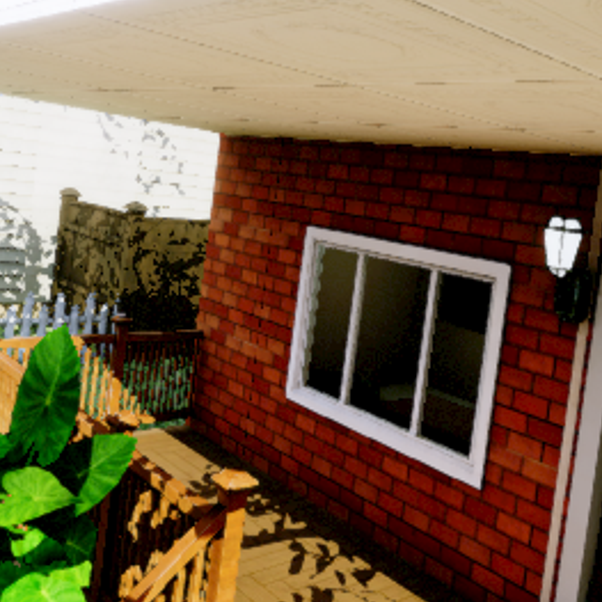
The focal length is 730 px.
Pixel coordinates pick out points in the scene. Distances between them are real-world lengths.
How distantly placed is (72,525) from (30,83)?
258 cm

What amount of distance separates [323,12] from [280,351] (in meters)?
4.79

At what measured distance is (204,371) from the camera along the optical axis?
7131 millimetres

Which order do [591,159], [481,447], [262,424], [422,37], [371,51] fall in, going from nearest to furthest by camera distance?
[422,37], [371,51], [591,159], [481,447], [262,424]

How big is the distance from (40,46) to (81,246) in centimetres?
1133

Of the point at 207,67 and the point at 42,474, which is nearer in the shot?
the point at 207,67

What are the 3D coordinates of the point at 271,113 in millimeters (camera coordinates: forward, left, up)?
(4099, 154, 1077)

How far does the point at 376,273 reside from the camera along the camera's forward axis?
8.44m

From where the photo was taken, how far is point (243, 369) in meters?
6.63

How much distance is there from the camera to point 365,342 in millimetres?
8549

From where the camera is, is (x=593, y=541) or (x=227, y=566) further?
(x=593, y=541)

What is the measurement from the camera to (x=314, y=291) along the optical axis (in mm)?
5915

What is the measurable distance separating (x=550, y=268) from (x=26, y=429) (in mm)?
2622

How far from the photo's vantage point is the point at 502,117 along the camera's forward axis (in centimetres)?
285

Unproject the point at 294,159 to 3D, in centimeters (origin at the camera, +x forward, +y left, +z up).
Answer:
(607, 4, 121)

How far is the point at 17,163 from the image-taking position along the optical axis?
45.2ft

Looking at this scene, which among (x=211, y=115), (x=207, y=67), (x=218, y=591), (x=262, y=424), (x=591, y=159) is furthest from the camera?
(x=262, y=424)

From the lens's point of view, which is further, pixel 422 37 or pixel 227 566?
pixel 227 566

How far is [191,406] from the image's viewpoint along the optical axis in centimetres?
726

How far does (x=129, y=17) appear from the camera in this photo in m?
1.93

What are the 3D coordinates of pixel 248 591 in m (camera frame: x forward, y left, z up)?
(4.62, 0.28, -1.68)

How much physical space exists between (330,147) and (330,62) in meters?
3.58

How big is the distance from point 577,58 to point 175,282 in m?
11.5
